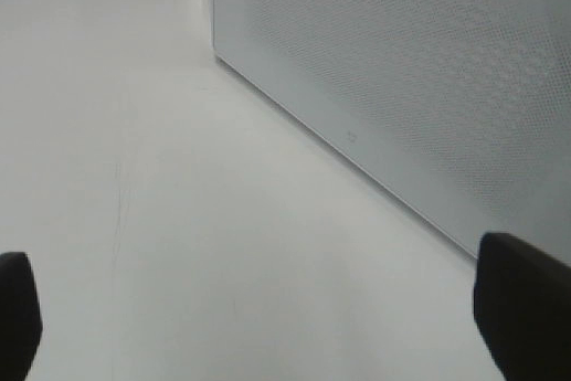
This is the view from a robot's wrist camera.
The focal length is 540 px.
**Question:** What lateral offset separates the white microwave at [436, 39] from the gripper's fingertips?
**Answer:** right 10.9cm

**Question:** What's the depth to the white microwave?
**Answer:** 32.7cm

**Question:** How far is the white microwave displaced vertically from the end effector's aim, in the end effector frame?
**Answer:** up 1.7cm

